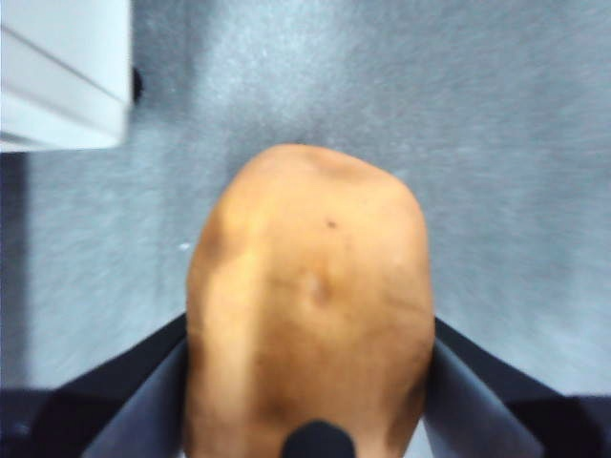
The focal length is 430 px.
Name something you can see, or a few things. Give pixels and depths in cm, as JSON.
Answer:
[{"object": "potato", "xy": [310, 314], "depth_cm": 8.0}]

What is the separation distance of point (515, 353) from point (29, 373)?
7.09 inches

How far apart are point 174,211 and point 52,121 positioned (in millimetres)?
61

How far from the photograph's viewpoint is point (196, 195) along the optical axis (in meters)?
0.159

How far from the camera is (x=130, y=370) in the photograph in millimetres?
87

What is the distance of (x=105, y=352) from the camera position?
0.163 metres

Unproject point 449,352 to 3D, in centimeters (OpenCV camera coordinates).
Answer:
(3.1, 2.9, 9.9)

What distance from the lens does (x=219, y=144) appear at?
158 mm

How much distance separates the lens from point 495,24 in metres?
0.150

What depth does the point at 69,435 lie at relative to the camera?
0.062 meters

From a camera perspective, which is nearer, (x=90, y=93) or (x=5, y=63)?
(x=5, y=63)

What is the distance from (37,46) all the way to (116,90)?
3.2cm

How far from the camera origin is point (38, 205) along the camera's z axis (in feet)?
0.540

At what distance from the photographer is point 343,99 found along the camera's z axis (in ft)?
0.507

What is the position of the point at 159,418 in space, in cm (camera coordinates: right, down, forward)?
(-3.2, 4.0, 9.1)

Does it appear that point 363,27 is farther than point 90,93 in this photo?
Yes

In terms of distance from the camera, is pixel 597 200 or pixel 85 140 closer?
pixel 85 140

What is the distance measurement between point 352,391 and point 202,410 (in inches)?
1.18
